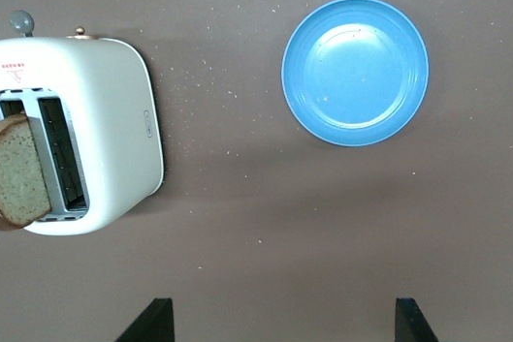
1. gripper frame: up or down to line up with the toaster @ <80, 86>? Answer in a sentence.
For pointing at the toaster @ <80, 86>, the required vertical shift in the gripper's own frame is up.
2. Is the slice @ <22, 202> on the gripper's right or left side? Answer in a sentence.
To center on the slice @ <22, 202>, the arm must translate left.
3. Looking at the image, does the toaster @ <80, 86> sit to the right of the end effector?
no
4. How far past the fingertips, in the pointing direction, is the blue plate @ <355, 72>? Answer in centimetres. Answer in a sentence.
The gripper's remaining advance to be level with the blue plate @ <355, 72> is 37.7 centimetres.
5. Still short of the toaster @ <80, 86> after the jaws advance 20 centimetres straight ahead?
yes
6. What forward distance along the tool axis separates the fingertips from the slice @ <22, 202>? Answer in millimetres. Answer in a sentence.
Looking down the gripper's axis, the fingertips are behind the slice @ <22, 202> by 223 millimetres.
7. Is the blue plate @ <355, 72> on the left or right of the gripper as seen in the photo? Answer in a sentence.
To center on the blue plate @ <355, 72>, the arm must translate right.
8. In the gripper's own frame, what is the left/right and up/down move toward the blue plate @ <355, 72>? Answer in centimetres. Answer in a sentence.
The sideways and vertical offset from the gripper's axis to the blue plate @ <355, 72> is 7.4 centimetres right and 15.8 centimetres up.
